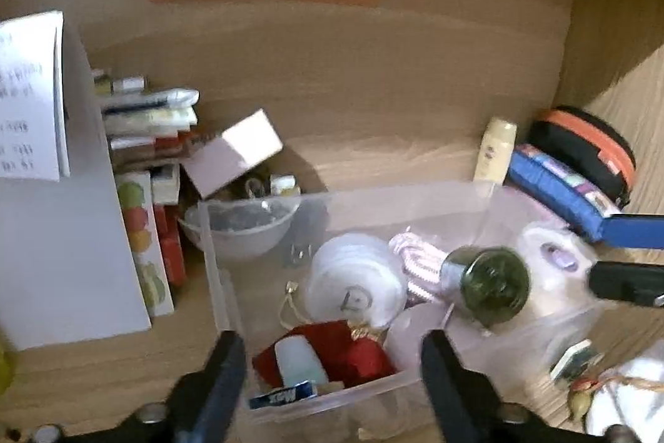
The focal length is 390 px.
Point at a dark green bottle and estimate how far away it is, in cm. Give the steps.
Location: (491, 285)
Edge pixels: (464, 316), (506, 246)
Size in the image = sqrt((506 - 464)**2 + (316 - 246)**2) = 82 px
Actual size ~ 4.2 cm
Distance = focal length * actual size / size in the image = 390 * 4.2 / 82 = 20.0 cm
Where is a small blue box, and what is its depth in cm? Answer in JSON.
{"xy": [284, 394], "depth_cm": 13.4}
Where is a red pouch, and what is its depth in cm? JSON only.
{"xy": [357, 358], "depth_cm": 20.7}
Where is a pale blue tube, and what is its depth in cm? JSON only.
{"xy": [296, 358], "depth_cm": 21.0}
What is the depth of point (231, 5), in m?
0.259
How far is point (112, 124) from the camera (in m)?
0.186
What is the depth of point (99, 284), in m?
0.207
